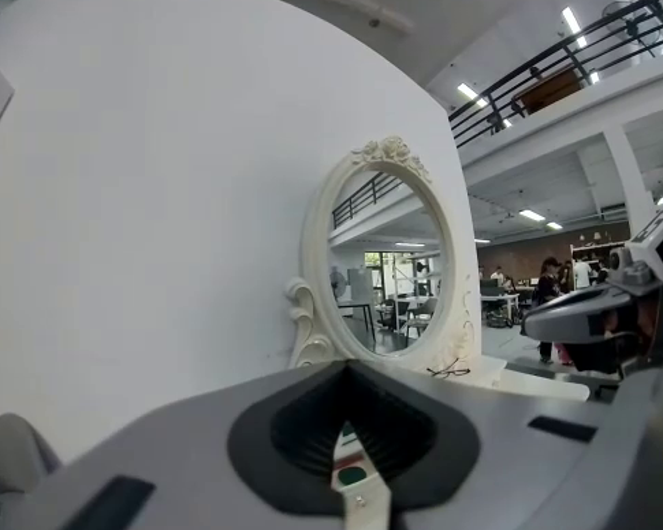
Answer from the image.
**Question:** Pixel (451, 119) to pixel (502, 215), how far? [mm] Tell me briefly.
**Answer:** Straight line: 2259 mm.

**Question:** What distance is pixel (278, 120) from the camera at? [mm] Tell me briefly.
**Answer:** Maybe 479 mm.

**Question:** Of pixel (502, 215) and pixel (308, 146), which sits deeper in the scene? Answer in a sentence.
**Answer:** My answer is pixel (502, 215).

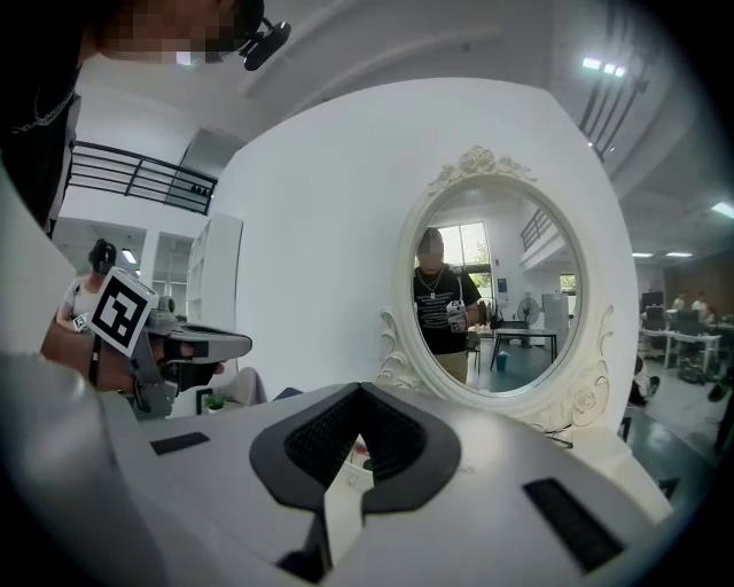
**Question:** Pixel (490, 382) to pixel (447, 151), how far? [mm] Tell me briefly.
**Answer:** Straight line: 691 mm.

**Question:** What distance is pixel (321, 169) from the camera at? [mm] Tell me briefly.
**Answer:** Maybe 707 mm.

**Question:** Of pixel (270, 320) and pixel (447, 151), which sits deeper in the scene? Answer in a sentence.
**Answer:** My answer is pixel (270, 320).

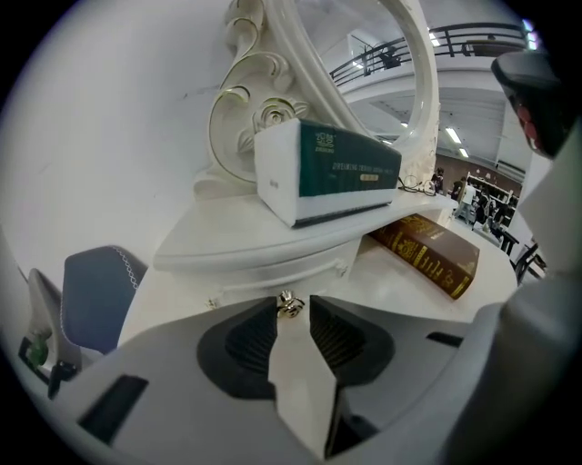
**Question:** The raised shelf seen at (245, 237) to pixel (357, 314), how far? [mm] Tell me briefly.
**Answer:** Straight line: 87 mm.

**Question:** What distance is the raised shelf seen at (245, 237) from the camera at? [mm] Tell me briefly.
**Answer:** Maybe 98 mm.

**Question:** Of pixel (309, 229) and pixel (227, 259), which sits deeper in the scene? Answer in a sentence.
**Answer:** My answer is pixel (309, 229).

